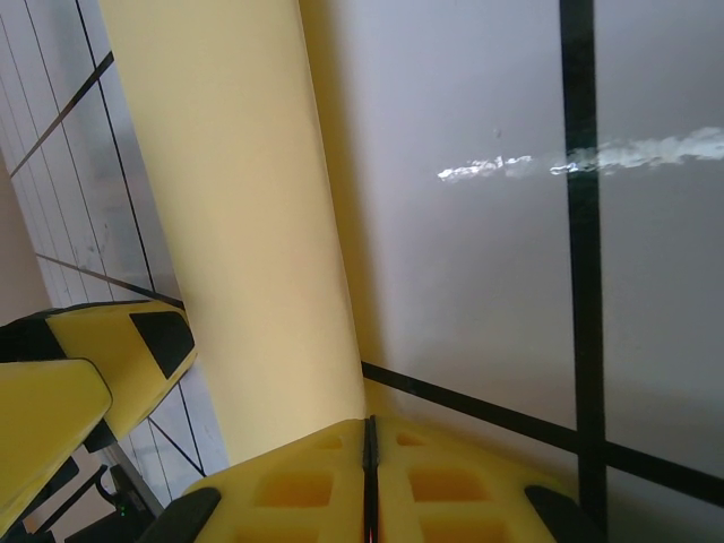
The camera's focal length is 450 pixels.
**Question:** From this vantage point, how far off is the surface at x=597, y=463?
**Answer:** 0.064 m

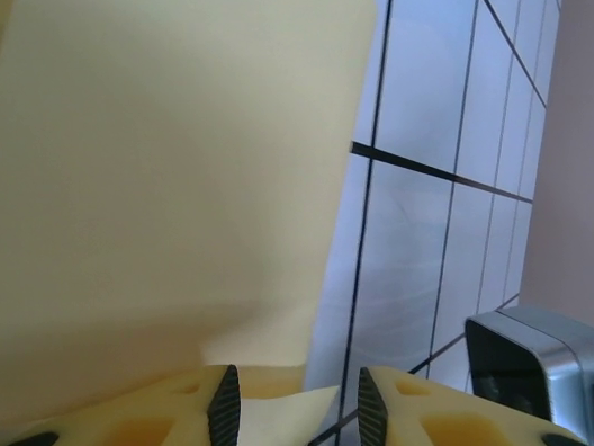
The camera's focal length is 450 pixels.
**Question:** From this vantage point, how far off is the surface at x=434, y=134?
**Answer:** 0.207 m

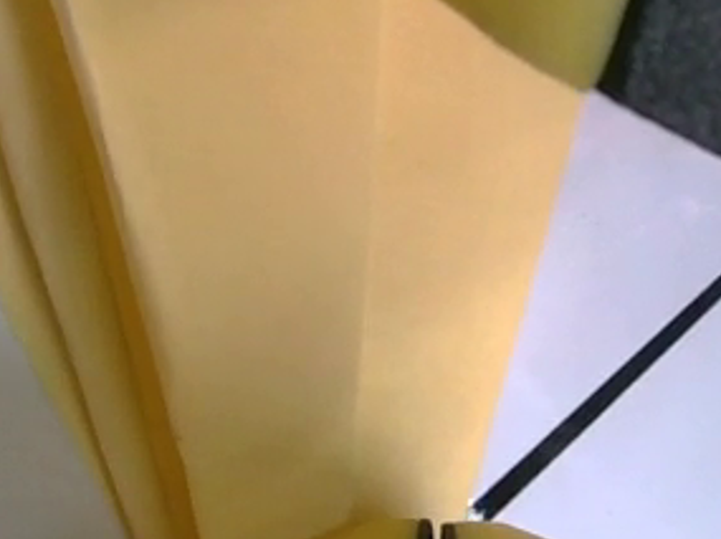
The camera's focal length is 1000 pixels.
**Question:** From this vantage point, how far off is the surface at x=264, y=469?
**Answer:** 0.086 m

